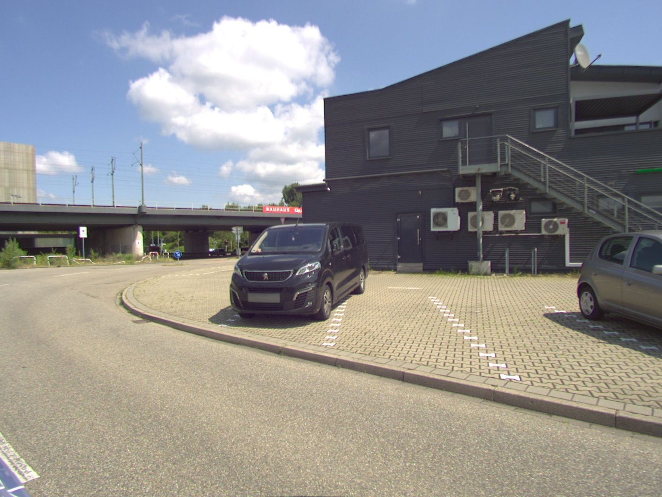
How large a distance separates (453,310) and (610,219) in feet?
27.5

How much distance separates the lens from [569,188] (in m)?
15.0

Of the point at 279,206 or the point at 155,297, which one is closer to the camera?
the point at 155,297

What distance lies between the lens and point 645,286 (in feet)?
19.8

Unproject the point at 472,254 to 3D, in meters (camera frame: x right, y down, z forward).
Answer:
(5.40, 0.22, 16.12)

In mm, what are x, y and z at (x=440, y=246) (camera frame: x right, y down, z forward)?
(4301, -93, 16431)

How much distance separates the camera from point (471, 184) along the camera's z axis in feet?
52.4

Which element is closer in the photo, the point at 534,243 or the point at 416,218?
the point at 534,243

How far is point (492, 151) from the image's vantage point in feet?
52.1

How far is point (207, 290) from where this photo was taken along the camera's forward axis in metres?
12.6

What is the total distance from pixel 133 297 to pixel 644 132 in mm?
17153

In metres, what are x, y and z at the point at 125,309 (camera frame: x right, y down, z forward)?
(-5.31, 1.53, 10.44)

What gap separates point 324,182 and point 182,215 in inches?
1752

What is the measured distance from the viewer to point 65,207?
47709mm

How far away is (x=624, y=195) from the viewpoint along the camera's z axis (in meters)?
14.6

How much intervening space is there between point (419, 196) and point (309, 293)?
10517mm

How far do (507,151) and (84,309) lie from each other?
47.8 feet

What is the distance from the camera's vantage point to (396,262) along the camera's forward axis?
17.0m

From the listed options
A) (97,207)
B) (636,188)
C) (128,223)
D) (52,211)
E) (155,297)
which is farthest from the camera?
(128,223)

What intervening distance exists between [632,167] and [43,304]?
19.0 meters

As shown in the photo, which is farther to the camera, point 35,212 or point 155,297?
point 35,212

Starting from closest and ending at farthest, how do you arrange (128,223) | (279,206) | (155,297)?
(155,297) → (128,223) → (279,206)

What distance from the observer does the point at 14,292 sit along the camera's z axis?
555 inches
